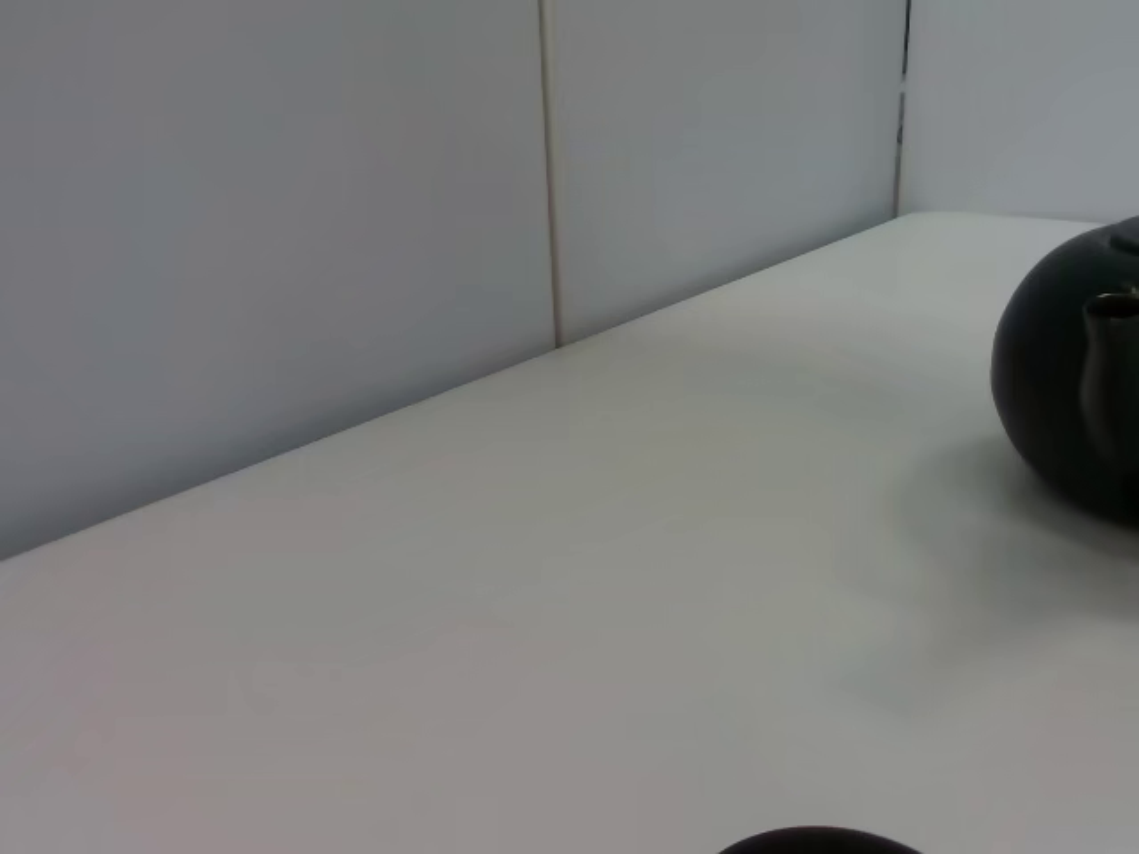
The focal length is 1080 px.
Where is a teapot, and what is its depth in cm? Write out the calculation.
Position in the image: (1065, 347)
Opposite edges: (1065, 244), (1065, 495)
Size in the image = 495 - 244 = 251 px
True size ≈ 8.3 cm
Depth = focal length × true size / size in the image = 1080 × 8.3 / 251 = 35.7 cm
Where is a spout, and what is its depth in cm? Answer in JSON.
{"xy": [1109, 390], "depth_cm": 29.5}
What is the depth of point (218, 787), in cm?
26.2
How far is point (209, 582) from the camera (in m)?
0.359
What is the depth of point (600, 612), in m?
0.326
